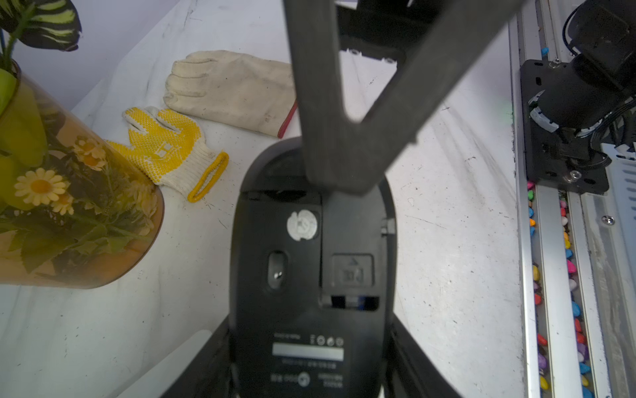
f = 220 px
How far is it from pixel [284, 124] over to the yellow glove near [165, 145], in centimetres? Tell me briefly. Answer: Around 18.3 centimeters.
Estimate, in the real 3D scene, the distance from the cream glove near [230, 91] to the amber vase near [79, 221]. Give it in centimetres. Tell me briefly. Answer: About 25.3 centimeters apart.
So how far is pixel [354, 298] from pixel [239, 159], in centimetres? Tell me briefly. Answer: Around 28.6 centimeters.
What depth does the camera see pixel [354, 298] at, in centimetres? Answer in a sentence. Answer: Pixel [354, 298] sits about 7.2 centimeters away.
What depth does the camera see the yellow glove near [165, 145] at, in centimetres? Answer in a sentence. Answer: The yellow glove near [165, 145] sits about 33.6 centimeters away.
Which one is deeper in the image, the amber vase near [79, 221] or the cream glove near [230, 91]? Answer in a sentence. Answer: The farther one is the cream glove.
